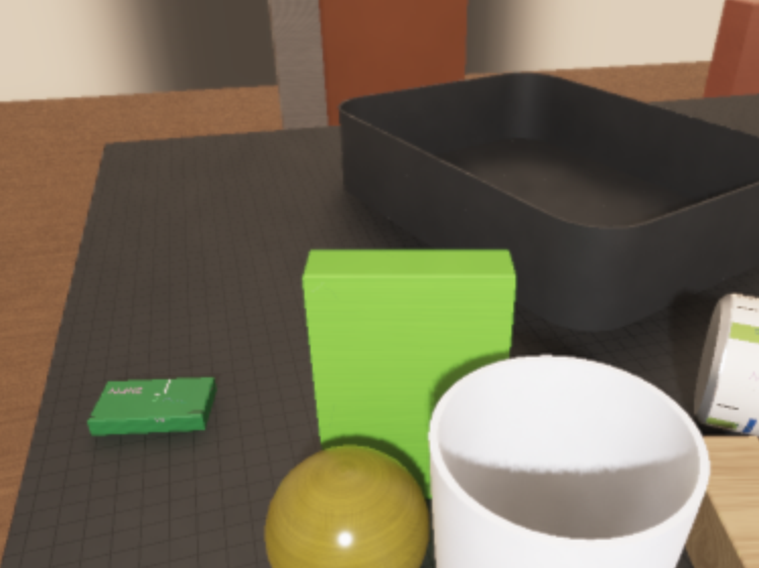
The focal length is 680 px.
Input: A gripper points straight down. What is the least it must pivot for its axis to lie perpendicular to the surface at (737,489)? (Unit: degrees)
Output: 0 deg
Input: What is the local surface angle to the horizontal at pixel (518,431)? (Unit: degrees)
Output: 87 deg
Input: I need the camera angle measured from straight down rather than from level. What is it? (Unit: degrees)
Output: 60 deg
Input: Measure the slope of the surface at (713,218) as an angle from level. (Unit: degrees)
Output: 90 deg
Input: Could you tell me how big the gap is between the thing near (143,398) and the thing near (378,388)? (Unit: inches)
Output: 3 in
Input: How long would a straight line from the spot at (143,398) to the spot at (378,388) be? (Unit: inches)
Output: 6 in
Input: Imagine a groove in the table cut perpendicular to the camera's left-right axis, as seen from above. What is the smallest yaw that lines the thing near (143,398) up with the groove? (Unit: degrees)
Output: 90 deg
